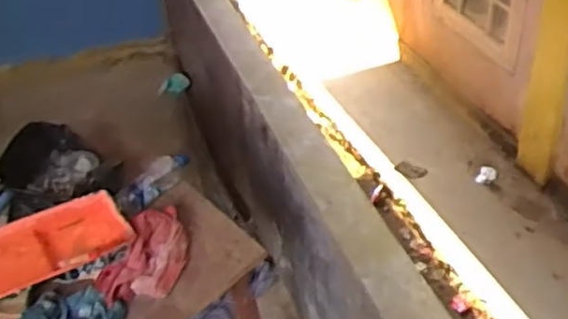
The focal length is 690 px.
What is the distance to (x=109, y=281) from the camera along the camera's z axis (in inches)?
50.32

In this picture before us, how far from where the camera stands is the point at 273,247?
1931 mm

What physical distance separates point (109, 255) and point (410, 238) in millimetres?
1832

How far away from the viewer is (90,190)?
1392 millimetres

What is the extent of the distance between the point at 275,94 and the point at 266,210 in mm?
380

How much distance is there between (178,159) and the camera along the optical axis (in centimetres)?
148.5

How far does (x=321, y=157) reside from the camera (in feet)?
5.18

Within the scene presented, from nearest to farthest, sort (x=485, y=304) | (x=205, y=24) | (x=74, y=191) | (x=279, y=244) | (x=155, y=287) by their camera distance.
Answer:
(x=155, y=287)
(x=74, y=191)
(x=279, y=244)
(x=205, y=24)
(x=485, y=304)

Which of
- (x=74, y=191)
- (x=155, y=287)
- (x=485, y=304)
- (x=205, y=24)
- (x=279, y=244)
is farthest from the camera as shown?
(x=485, y=304)

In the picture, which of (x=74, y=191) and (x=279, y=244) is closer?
(x=74, y=191)

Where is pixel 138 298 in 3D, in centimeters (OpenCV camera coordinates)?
(-25.7, 24.7, 126.4)

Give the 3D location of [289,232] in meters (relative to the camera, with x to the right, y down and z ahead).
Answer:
(0.017, 0.189, 1.806)

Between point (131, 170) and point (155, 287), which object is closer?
point (155, 287)

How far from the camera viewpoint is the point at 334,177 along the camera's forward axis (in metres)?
1.50

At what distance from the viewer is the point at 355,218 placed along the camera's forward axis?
1.39 m

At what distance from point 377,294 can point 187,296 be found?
1.168 ft

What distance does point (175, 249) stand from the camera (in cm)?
131.1

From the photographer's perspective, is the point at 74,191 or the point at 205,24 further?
the point at 205,24

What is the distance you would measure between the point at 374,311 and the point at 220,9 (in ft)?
4.30

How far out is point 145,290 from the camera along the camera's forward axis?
1270mm

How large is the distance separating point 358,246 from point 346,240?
0.03 meters

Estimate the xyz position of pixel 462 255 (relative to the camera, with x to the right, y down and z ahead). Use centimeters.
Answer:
(75.7, 40.8, 287.2)

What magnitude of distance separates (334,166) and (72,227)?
55.6 centimetres
